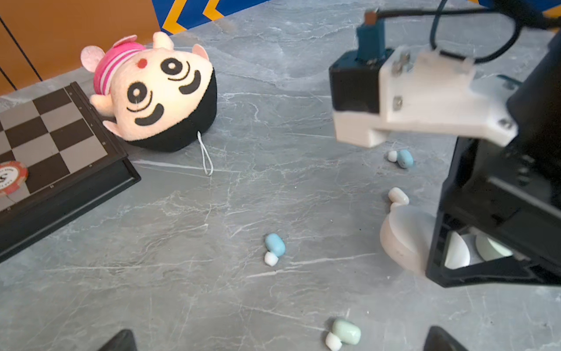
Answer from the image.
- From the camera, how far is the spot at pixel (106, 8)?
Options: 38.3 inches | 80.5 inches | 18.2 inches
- 18.2 inches
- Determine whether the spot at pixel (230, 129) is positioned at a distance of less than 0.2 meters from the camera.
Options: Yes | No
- No
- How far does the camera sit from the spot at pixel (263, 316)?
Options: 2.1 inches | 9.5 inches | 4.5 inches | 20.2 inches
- 9.5 inches
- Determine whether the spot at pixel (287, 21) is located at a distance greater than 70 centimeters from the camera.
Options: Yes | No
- No
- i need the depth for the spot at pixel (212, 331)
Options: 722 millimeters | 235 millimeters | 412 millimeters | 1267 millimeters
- 235 millimeters
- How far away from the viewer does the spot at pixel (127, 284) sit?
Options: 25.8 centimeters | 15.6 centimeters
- 25.8 centimeters
